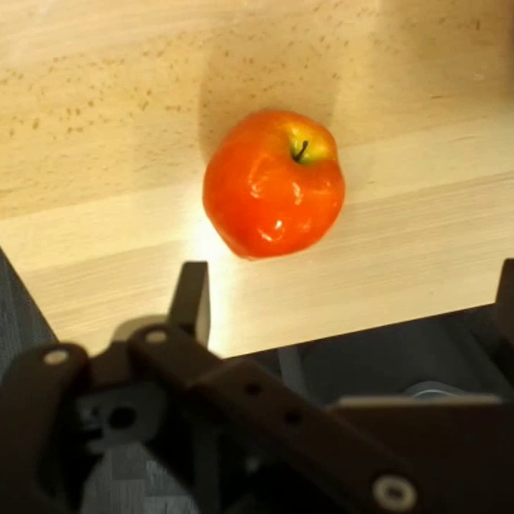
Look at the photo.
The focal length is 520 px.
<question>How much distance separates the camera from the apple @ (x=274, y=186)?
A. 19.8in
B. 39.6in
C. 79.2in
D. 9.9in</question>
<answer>D</answer>
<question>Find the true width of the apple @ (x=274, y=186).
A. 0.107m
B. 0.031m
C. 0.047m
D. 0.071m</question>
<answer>D</answer>
